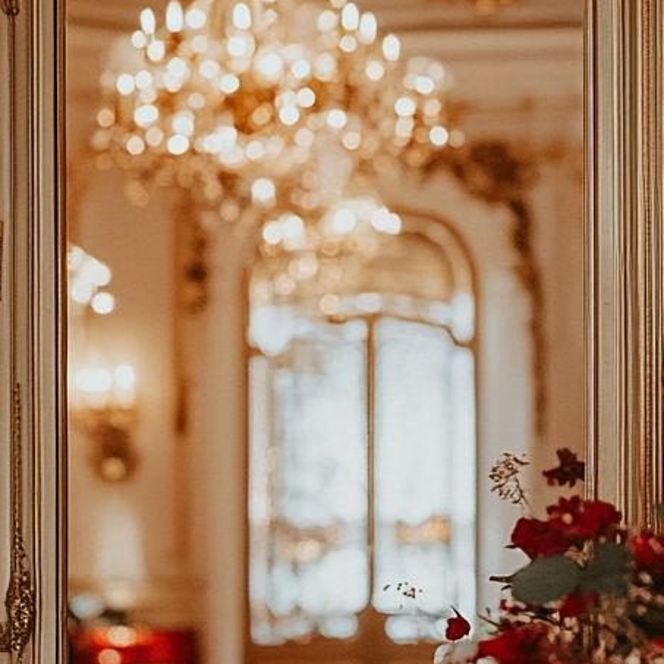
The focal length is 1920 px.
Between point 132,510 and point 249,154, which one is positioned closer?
point 249,154

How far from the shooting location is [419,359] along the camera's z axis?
12405 mm

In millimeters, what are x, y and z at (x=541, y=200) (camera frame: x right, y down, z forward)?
(1311, -822, 12076)

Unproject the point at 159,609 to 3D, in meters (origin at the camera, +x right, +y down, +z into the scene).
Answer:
(-1.10, 1.76, 12.16)

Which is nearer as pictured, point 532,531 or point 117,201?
point 532,531

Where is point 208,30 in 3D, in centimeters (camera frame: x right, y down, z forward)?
(-52, -128, 828)

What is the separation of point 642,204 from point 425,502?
8.89 m

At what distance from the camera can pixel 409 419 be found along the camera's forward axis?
12.4m

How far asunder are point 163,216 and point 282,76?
436cm

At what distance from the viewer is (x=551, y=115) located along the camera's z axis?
1204cm

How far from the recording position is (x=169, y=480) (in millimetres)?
12245

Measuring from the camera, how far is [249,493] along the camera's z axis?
40.5 ft

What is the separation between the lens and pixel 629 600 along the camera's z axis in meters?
1.74

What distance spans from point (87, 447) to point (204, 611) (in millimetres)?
1287

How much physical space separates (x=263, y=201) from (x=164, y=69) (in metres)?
0.90

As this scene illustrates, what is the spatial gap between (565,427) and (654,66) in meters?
8.51

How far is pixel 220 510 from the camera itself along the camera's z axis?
12270mm

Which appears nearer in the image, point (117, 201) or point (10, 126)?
point (10, 126)

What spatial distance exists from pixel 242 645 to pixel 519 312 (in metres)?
2.76

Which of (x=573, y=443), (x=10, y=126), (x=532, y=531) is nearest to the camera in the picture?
(x=532, y=531)

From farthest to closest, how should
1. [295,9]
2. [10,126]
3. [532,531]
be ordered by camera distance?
[295,9], [10,126], [532,531]

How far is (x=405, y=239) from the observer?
40.7 ft

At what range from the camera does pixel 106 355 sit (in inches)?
482
